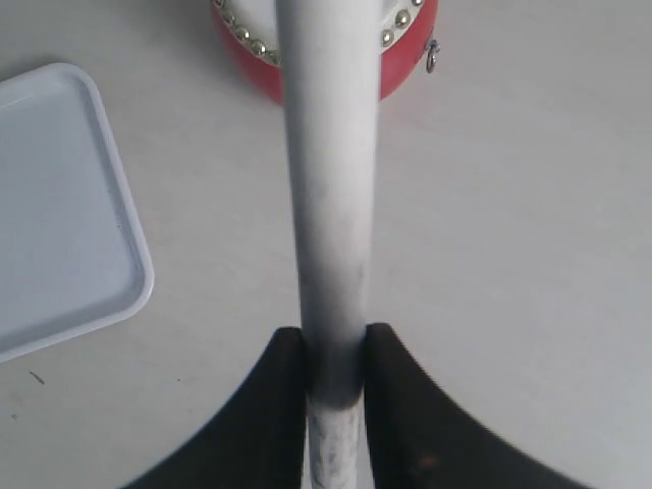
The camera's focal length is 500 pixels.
**Question:** From this vantage point, how far off is the spot at column 246, row 120? Report lengths in metres. No need to be exact.
**Answer:** 0.37

**Question:** How far away from the viewer does the spot at column 540, row 165 sit? Report lengths in metres. No need to be exact.
**Answer:** 0.35

**Question:** Can you estimate how far the spot at column 124, row 368 is from the spot at column 205, row 268? Report lengths in metres. No need to be exact.
**Answer:** 0.09

**Question:** Would the spot at column 319, row 15 be farther from the viewpoint than the spot at column 124, row 111? Write 1 for yes and 0 for no.
**Answer:** 0

